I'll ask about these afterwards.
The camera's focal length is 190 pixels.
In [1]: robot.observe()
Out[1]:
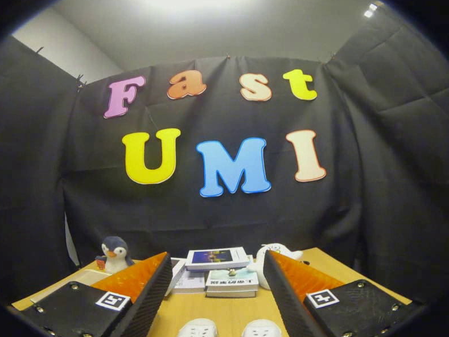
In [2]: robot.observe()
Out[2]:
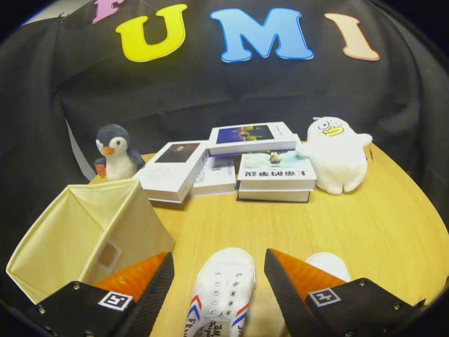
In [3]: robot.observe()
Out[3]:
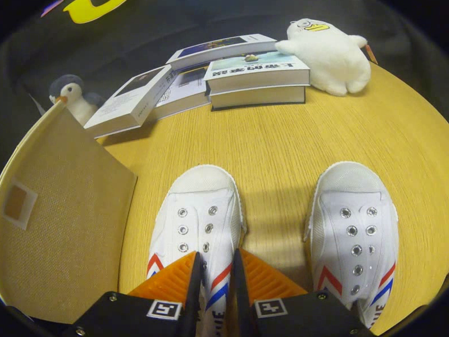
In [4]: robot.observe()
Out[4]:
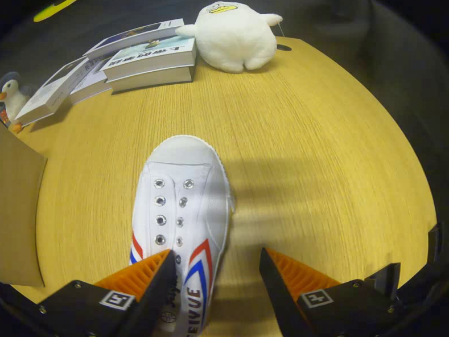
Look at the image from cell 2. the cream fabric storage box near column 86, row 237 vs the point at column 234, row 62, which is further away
The point at column 234, row 62, I'd say.

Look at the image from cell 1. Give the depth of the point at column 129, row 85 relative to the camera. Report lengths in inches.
About 40.3 inches.

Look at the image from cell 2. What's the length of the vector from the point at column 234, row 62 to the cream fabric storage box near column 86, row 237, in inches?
Roughly 31.0 inches.

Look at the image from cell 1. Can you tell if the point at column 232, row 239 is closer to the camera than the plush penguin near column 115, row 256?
no

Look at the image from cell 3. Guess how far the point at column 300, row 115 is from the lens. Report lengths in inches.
Its depth is about 10.2 inches.

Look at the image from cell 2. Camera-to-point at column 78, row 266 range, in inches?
Maybe 9.9 inches.

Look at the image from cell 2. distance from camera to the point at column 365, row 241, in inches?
Approximately 9.9 inches.

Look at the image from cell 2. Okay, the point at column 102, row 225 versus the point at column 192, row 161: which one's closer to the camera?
The point at column 102, row 225 is in front.

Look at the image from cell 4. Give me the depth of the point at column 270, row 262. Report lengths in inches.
Its depth is about 4.6 inches.

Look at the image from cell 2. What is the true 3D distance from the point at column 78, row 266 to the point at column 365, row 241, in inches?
Somewhere around 23.2 inches.

